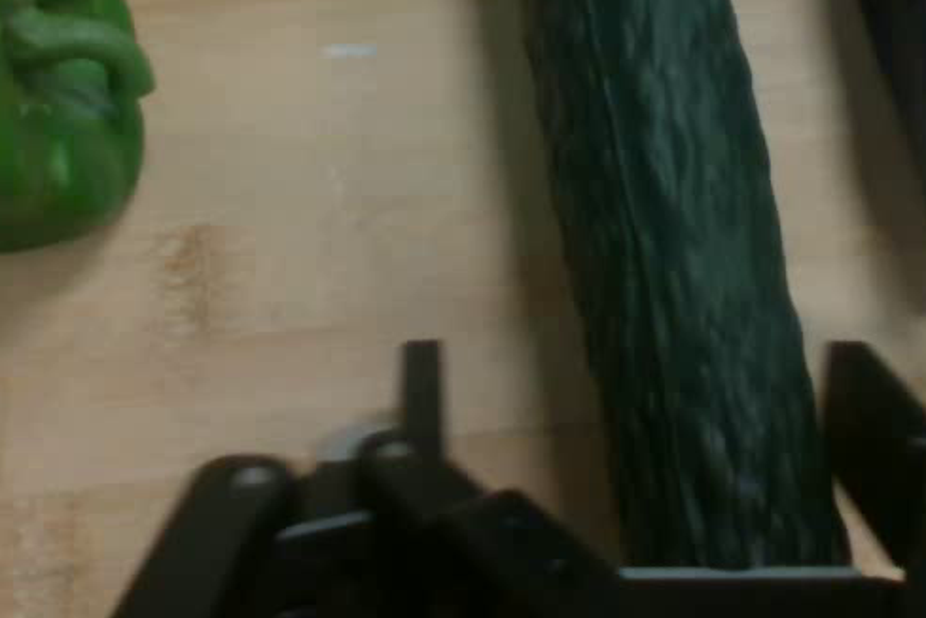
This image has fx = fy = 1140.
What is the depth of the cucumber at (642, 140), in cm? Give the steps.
Actual span ≈ 3.5 cm
Endpoints: (549, 160), (758, 117)
Span in pixels = √((758 - 549)² + (160 - 117)²) = 213 px
Distance = focal length · actual span / span in pixels = 1140 · 3.5 / 213 = 18.7 cm
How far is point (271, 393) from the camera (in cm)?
21.6
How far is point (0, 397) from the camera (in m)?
0.218
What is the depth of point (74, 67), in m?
0.210
